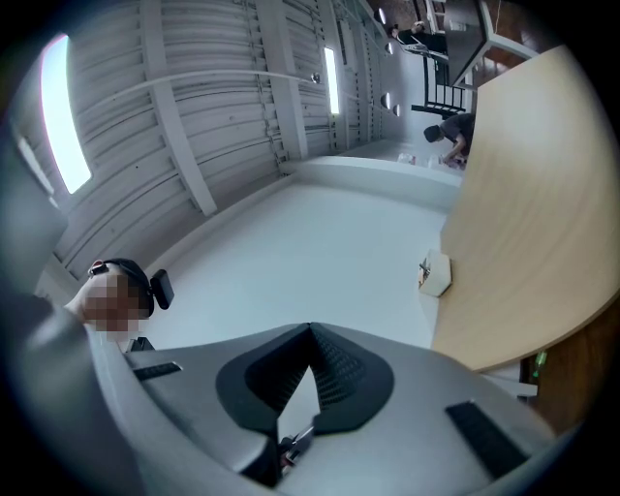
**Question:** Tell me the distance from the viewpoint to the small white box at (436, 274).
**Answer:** Approximately 49.2 centimetres.

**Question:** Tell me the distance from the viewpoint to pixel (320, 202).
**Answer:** Approximately 129.1 centimetres.

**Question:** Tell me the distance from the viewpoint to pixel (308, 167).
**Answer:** Approximately 165.4 centimetres.

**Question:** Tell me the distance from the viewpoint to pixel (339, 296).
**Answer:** Approximately 61.8 centimetres.

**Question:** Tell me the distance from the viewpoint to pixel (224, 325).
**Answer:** Approximately 56.9 centimetres.

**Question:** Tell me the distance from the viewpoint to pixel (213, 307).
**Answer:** Approximately 63.9 centimetres.

